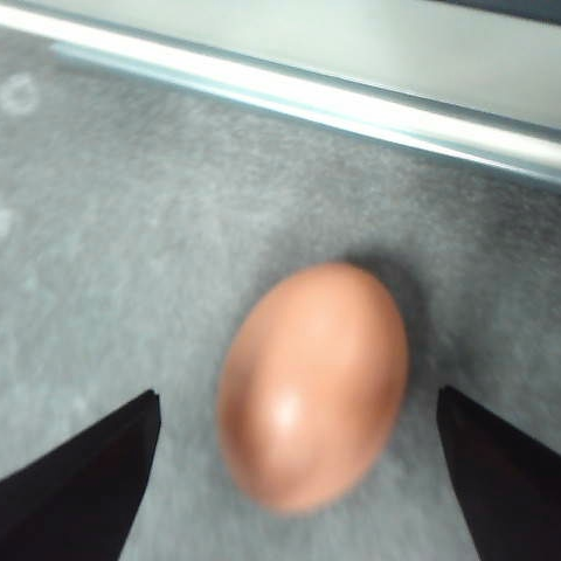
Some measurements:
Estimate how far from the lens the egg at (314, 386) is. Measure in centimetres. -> 11.8
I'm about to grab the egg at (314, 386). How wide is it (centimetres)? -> 4.3
